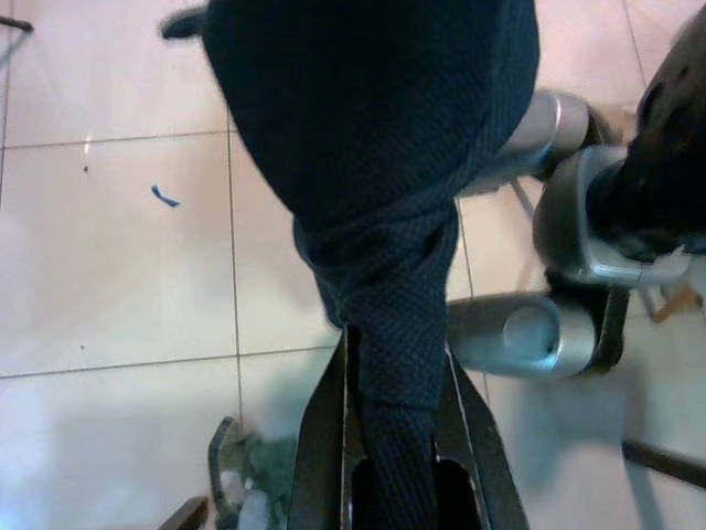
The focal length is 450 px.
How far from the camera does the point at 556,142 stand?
0.397m

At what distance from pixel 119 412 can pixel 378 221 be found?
1.004 m

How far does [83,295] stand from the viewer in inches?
36.71

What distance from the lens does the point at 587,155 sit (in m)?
0.351

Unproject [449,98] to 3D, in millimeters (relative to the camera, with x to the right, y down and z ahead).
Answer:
(16, -27, 72)

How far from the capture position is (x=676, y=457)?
806mm

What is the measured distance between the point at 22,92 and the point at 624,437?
153.6cm

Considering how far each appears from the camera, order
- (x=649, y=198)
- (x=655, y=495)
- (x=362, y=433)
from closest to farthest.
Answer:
1. (x=362, y=433)
2. (x=649, y=198)
3. (x=655, y=495)

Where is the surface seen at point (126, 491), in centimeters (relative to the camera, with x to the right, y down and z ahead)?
(-45.2, 45.5, 87.9)

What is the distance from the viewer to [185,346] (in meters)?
0.936

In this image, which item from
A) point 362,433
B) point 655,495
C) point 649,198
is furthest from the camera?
point 655,495

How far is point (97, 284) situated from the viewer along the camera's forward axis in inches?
36.99

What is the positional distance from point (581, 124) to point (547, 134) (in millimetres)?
35

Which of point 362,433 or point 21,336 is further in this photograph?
point 21,336

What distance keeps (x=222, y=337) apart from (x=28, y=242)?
463 millimetres

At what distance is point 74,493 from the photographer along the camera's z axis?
2.848 feet

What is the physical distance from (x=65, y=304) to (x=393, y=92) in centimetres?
105.5

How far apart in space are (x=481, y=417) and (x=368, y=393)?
0.066 feet

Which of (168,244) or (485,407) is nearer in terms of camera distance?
(485,407)

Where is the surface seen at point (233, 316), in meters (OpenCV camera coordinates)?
(-0.257, 0.112, 0.956)

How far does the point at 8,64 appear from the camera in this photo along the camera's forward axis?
102.3 centimetres

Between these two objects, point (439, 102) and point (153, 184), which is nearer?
point (439, 102)

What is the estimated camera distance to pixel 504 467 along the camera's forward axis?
0.225 feet
